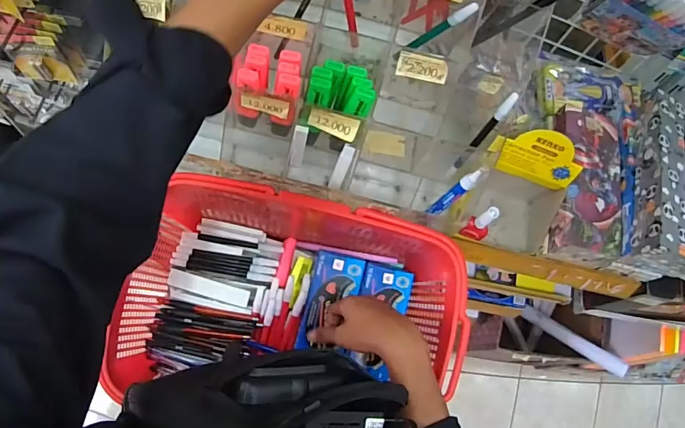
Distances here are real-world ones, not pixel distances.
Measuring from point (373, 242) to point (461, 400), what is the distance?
106.4 cm

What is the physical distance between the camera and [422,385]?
1.569ft

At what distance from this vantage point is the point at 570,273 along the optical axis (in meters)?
0.59

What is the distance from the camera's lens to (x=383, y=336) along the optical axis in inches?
19.76

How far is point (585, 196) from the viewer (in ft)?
1.78

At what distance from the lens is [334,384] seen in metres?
0.39

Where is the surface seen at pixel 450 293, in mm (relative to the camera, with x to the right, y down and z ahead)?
(128, 95, 546)

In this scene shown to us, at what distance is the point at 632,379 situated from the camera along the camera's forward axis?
4.861ft

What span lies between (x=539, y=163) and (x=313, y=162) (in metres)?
0.28

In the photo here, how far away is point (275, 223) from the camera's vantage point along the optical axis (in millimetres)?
673

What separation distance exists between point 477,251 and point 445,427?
0.22 meters

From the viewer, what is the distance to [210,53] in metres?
0.28

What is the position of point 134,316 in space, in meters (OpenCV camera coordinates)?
(-0.274, 0.144, 0.588)

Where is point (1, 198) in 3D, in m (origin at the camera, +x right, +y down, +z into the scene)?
(-0.196, -0.004, 0.224)

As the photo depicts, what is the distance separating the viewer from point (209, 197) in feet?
2.14
